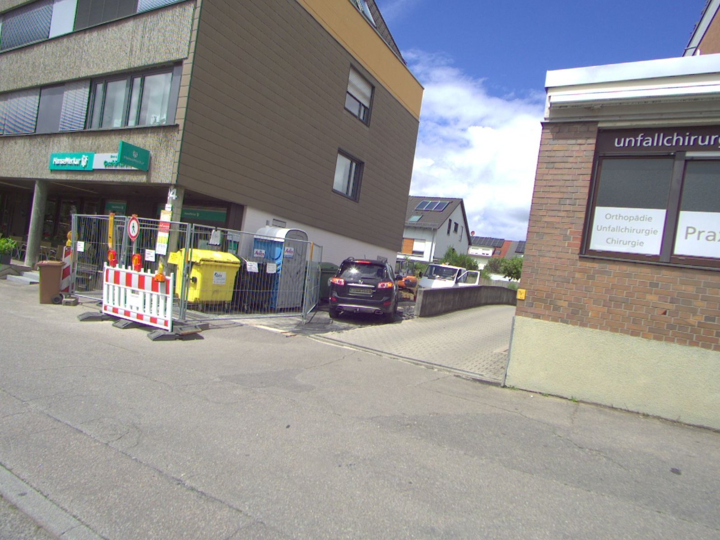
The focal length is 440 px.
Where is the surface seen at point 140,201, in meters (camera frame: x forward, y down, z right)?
(15.00, -2.23, -7.43)

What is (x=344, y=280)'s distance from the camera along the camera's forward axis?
38.3 ft

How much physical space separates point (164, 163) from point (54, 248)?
9.63 metres

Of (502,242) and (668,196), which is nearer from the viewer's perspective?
(668,196)

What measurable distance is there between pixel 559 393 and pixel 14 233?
2261 centimetres

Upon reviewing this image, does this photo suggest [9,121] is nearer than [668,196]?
No

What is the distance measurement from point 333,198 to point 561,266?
11247 millimetres

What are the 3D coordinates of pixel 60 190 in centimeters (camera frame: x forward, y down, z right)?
(1683, -292, -1136)

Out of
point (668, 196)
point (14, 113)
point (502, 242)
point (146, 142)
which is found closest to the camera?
point (668, 196)

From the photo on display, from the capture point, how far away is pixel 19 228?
63.4ft

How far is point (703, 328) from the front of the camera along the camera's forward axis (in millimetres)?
5587

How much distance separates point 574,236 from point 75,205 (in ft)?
71.3

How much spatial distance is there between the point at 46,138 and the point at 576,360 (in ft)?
53.5

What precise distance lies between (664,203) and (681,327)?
1.62 meters

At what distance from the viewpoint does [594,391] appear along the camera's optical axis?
20.1ft

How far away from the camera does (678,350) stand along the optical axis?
5.69 metres

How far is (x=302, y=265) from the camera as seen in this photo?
13.4m

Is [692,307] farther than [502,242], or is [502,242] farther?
[502,242]

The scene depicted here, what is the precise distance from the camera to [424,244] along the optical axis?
4742 cm

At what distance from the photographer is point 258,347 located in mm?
7792

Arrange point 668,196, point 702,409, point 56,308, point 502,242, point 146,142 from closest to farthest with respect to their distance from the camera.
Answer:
point 702,409
point 668,196
point 56,308
point 146,142
point 502,242

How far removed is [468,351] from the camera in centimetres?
934

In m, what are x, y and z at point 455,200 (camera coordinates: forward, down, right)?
(51.53, -7.64, 10.93)
